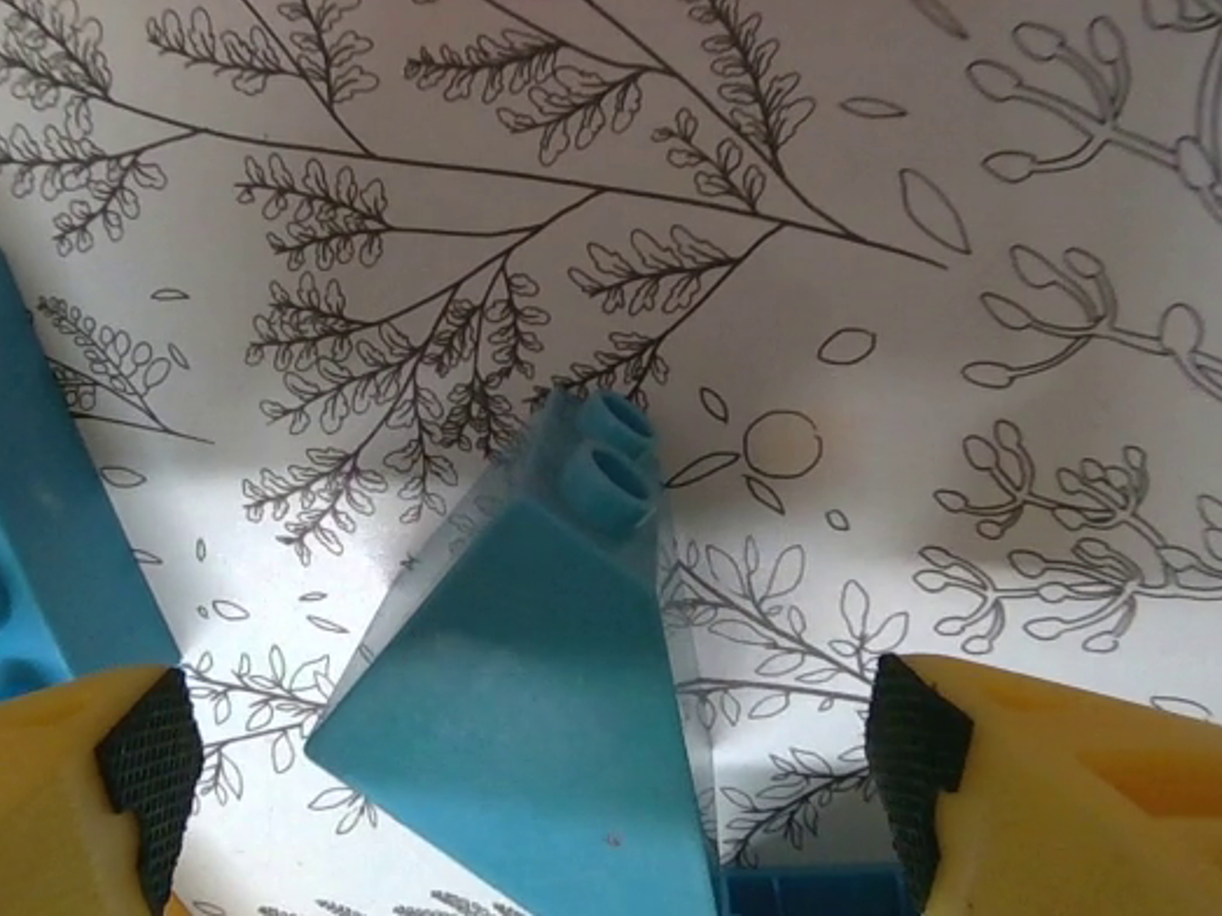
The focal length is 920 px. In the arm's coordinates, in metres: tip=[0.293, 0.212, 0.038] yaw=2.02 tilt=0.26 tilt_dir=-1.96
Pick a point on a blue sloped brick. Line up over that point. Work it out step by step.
Blue sloped brick: at (515, 683)
Going straight down, the gripper lands at: (532, 702)
Error right in the image ≈ -0.001 m
Error up in the image ≈ 0.006 m
Image right, in the arm's axes = (cos(yaw), sin(yaw)) = (cos(2.02), sin(2.02)) = (-0.434, 0.901)
Image up, in the arm's axes = (-sin(yaw), cos(yaw)) = (-0.901, -0.434)
Move = error right · image right + error up · image up = -0.001 · (-0.434, 0.901) + 0.006 · (-0.901, -0.434) = (-0.005, -0.004) m
Target = tip + move = (0.293, 0.212) + (-0.005, -0.004) = (0.288, 0.208) m
Distance to move = √((-0.005)² + (-0.004)²) = 0.006 m
Already lined up (within 0.02 m)? 0.006 < 0.02, so yes
